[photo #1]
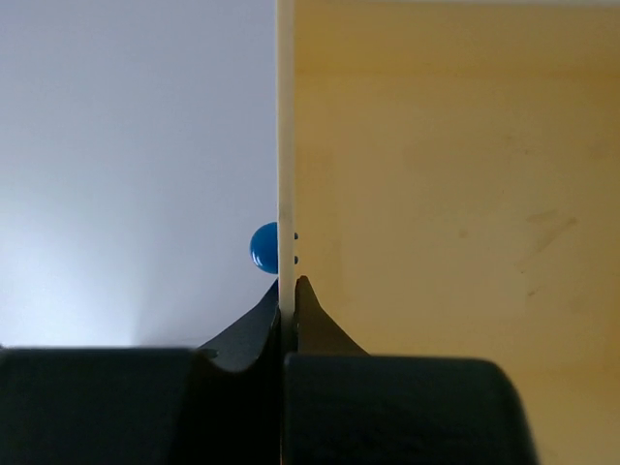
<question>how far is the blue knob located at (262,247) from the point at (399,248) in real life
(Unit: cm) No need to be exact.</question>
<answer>8</answer>
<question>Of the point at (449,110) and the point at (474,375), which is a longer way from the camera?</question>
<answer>point at (449,110)</answer>
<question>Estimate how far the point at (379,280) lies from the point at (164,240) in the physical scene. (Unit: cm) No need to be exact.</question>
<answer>43</answer>
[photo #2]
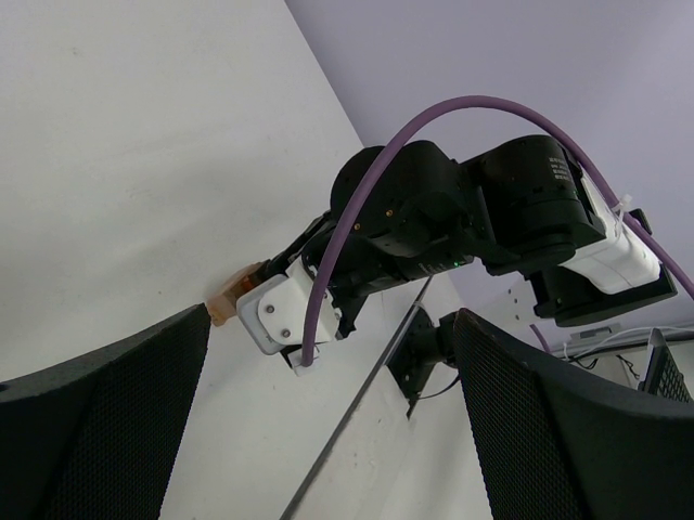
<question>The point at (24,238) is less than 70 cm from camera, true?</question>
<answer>yes</answer>
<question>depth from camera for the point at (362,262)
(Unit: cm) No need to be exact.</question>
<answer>33</answer>
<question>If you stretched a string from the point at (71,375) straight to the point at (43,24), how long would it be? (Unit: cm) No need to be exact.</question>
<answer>52</answer>
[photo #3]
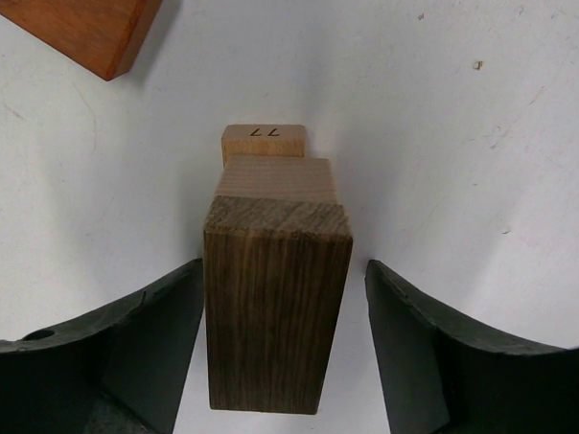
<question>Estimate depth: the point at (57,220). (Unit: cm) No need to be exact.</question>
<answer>14</answer>
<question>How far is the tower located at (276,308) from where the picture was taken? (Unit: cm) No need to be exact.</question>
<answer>8</answer>
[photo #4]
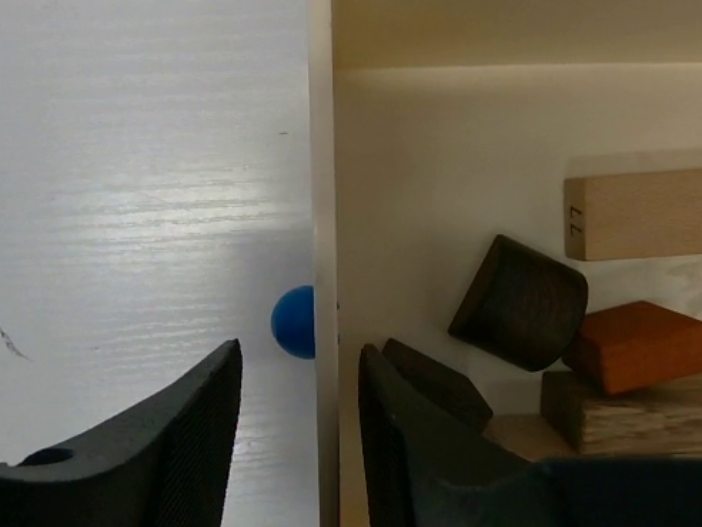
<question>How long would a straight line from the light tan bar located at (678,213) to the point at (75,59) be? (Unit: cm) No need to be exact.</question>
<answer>18</answer>
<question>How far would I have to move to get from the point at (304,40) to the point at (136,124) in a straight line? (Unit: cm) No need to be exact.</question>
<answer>6</answer>
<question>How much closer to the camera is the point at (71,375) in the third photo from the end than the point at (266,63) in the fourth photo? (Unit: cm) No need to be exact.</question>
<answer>8</answer>
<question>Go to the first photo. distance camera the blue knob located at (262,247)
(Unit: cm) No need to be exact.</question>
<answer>14</answer>
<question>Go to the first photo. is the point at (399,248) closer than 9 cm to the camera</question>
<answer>no</answer>
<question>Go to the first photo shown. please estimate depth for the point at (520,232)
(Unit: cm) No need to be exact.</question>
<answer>19</answer>
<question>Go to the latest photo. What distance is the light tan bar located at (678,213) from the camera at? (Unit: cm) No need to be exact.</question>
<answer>17</answer>
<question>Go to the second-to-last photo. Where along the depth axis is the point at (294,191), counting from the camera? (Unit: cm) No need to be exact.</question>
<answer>9</answer>
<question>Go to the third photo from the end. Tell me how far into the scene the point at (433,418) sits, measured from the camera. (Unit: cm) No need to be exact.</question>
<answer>80</answer>
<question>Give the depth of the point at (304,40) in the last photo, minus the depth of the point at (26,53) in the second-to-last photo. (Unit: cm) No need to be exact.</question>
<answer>6</answer>
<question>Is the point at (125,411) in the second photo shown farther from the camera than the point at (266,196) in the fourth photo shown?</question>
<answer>no</answer>
